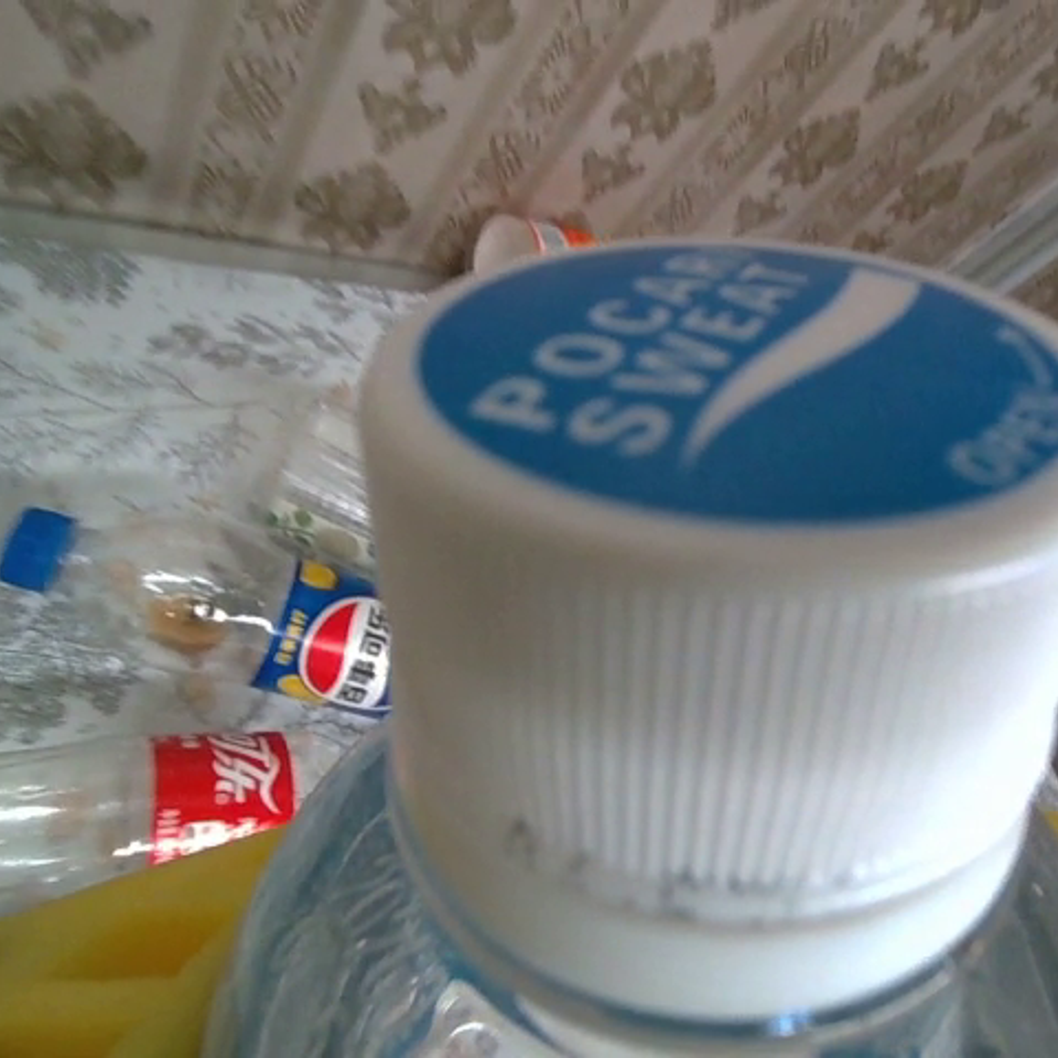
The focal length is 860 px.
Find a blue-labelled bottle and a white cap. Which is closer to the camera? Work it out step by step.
Blue-labelled bottle: at (206, 596), depth ≈ 37.7 cm
White cap: at (754, 527), depth ≈ 5.2 cm
Depths: 5.2 < 37.7
Answer: white cap
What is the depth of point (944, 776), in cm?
6.1
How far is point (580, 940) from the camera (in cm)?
6.5
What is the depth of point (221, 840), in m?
0.081
